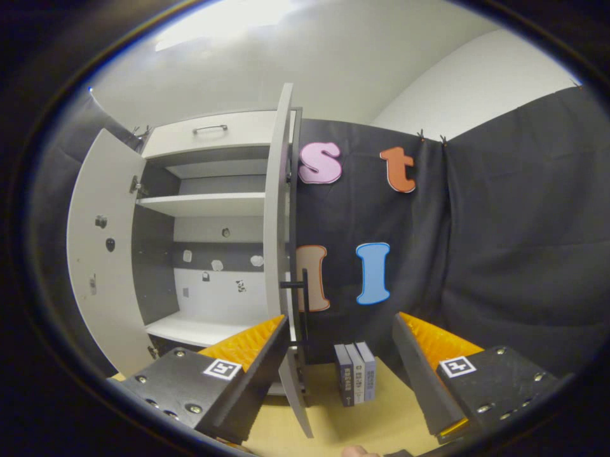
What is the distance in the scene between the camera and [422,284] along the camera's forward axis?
73.3cm

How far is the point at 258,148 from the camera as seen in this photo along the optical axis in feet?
1.653

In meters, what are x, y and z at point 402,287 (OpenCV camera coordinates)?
(0.408, 0.288, 0.750)

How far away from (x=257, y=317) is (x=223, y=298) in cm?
15.7

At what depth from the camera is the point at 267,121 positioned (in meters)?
0.501

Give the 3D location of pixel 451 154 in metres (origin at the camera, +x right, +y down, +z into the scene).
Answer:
(0.733, -0.450, 0.770)

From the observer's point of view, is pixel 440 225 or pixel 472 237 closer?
pixel 472 237

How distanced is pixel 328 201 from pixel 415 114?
4.193 feet

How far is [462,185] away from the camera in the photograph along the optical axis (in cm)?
69.6

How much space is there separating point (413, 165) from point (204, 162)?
885mm

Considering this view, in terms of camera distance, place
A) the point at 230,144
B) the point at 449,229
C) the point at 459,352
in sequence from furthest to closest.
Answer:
the point at 449,229 > the point at 230,144 > the point at 459,352

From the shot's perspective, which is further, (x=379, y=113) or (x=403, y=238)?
(x=379, y=113)

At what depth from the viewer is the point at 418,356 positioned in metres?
0.074

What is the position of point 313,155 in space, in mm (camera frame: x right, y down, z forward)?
(28, -358, 815)

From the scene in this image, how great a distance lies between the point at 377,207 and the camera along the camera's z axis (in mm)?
788

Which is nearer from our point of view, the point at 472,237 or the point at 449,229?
the point at 472,237

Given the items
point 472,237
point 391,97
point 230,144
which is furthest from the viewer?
point 391,97

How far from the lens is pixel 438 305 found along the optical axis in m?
0.727

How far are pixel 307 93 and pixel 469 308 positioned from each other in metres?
2.258

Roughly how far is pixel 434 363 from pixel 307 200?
0.765 meters

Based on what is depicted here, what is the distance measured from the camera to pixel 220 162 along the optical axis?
0.595m

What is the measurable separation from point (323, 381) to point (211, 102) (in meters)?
2.607

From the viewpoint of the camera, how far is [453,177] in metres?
0.756
